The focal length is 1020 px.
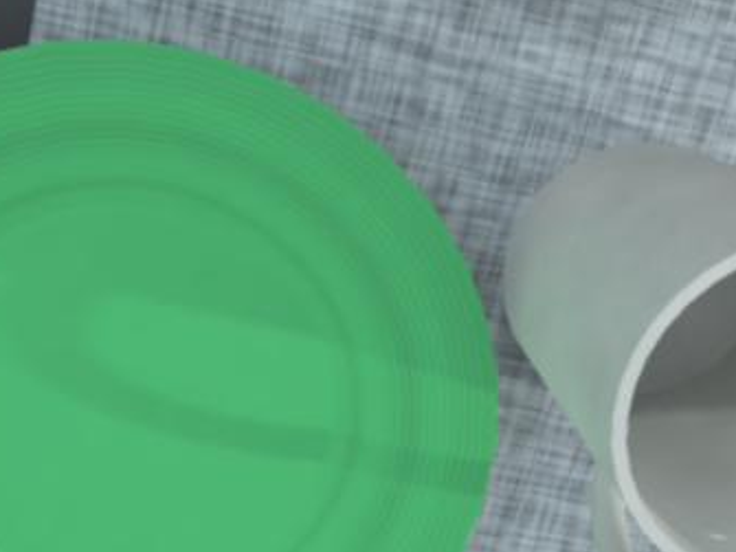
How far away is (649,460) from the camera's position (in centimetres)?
28.2

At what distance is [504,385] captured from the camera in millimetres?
330

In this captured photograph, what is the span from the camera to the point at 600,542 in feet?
0.979

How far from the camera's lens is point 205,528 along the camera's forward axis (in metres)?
0.331

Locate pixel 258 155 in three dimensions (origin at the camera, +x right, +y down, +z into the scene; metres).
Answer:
(-0.031, -0.035, 0.289)

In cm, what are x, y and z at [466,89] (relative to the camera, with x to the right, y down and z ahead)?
(2.9, -5.5, 30.2)

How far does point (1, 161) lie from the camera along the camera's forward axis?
285mm

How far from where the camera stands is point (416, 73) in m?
0.299

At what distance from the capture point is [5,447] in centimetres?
31.7

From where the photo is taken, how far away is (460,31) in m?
0.297
